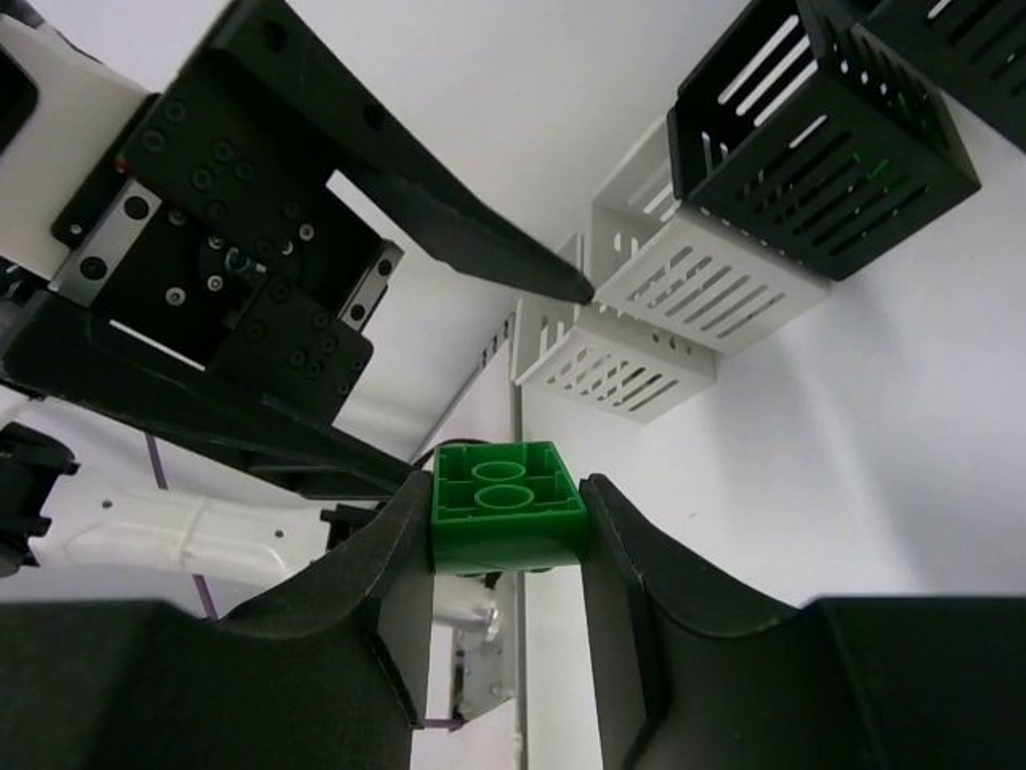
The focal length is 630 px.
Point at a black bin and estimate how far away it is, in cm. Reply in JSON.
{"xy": [807, 140], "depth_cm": 25.7}
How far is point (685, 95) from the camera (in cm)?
32.3
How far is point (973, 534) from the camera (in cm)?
23.6
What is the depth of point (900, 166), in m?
0.265
